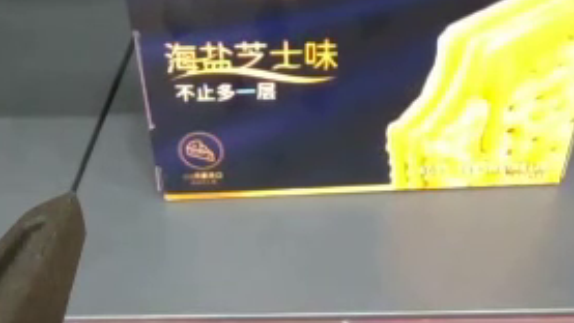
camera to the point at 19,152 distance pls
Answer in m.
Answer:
Maybe 0.313 m.
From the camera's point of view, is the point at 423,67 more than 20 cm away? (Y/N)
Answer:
Y
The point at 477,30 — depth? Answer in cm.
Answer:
24.7 cm from the camera.
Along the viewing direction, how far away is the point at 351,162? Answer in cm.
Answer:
Roughly 27.6 cm from the viewpoint.
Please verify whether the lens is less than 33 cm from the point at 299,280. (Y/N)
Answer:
Y
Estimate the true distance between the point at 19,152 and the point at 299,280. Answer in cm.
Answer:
Close to 15.4 cm.
